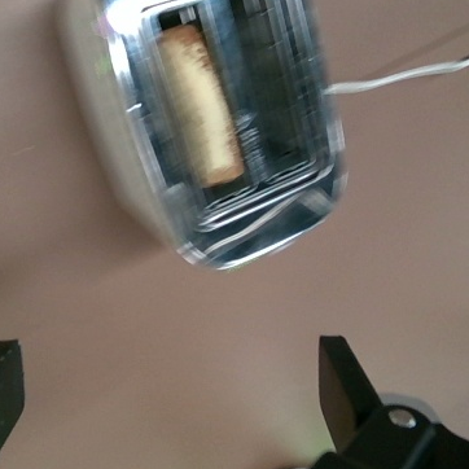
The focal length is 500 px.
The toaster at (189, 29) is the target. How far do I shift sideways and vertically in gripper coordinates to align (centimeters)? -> 0.2 centimeters to the right, 13.0 centimeters up.
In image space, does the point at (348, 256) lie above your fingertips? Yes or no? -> Yes.
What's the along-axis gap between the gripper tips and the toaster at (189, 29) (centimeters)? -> Approx. 19.1 centimeters.
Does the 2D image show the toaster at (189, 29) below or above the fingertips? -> Above.
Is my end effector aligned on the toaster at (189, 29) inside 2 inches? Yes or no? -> no
